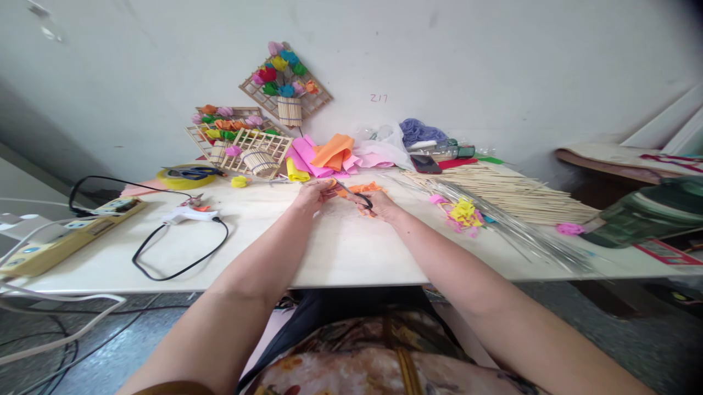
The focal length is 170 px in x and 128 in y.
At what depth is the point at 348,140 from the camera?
0.639 meters

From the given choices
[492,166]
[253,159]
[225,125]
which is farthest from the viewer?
[492,166]

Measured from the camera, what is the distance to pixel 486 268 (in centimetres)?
22.1

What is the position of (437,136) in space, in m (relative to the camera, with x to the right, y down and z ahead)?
(0.342, -0.296, 0.642)

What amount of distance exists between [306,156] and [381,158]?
265 millimetres

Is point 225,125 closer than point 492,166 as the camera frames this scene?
Yes

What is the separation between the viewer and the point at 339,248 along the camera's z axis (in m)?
0.315

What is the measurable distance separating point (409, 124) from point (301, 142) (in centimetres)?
41.0

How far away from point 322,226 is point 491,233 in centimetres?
34.6

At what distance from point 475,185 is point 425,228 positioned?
0.325m

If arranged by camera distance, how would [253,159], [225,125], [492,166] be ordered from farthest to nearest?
[492,166] > [225,125] > [253,159]

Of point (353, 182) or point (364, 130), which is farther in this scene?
point (364, 130)

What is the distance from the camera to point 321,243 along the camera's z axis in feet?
1.068

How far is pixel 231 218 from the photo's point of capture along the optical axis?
0.383m

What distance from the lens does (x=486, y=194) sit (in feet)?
1.476

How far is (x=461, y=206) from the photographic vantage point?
0.366 m

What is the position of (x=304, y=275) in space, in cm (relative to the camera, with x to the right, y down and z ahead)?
(-6.5, 16.7, 27.1)

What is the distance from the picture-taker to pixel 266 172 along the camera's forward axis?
54.0 cm

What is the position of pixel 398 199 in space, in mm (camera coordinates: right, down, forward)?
(139, 14, 454)

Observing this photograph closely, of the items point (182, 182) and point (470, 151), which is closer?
point (182, 182)

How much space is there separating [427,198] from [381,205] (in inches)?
7.96

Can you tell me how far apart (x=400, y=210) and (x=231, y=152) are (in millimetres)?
535

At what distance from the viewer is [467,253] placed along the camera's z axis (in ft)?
0.795
